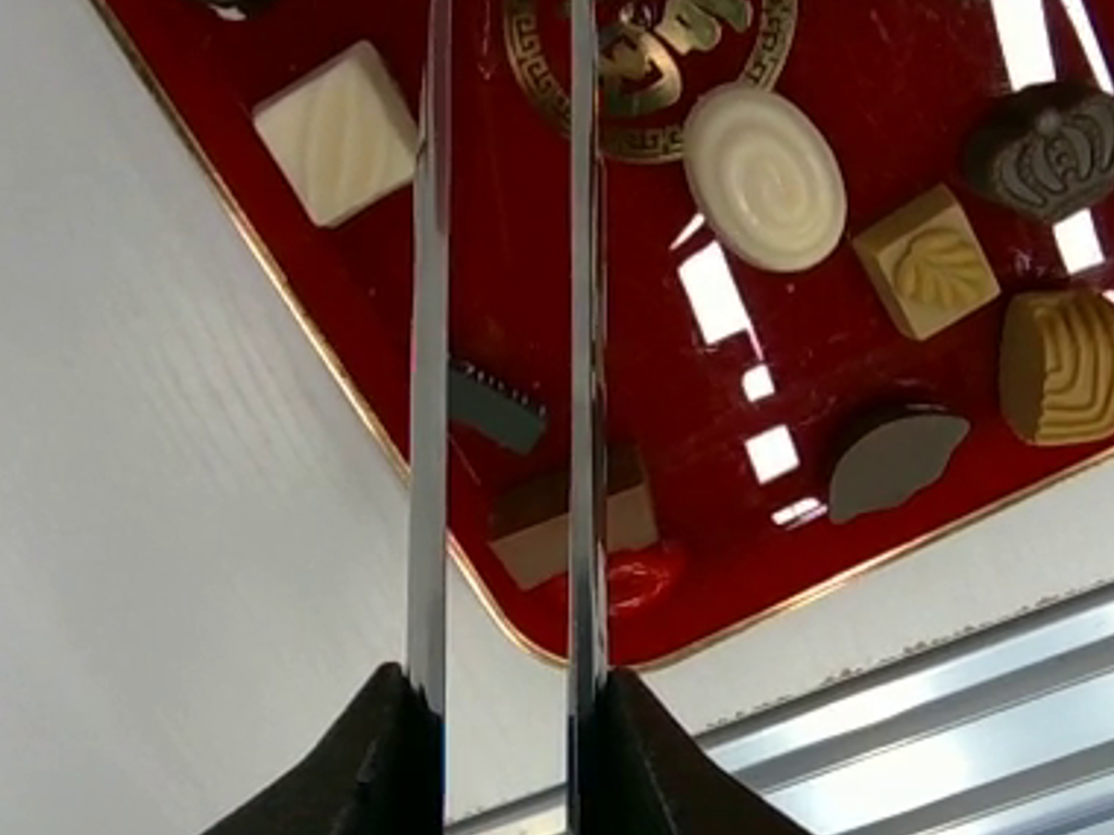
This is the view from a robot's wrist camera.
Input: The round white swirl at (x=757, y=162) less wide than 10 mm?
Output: No
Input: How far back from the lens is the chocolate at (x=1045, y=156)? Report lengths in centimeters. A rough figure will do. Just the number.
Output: 21
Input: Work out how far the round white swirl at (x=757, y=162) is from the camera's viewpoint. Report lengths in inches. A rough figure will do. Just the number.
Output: 8
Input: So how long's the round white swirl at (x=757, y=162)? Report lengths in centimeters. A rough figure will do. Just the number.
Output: 4
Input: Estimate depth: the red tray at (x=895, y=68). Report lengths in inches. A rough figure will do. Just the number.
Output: 9
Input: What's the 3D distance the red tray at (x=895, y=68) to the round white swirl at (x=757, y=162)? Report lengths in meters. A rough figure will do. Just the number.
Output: 0.03
